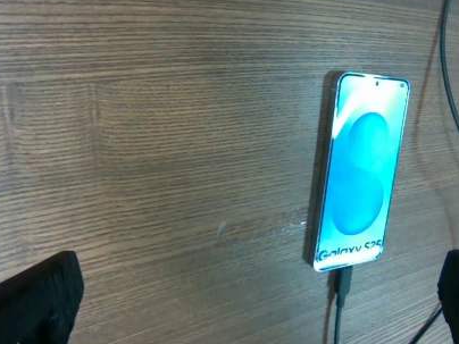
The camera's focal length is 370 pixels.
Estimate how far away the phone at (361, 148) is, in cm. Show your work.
True size ≈ 14.5 cm
Endpoints: (342, 265), (374, 75)
Apparent size = √((374 - 342)² + (265 - 75)²) = 193 px
Depth = focal length · true size / apparent size = 370 · 14.5 / 193 = 27.8 cm
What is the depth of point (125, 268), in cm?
20.6
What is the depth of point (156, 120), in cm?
19.9
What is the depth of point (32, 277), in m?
0.076
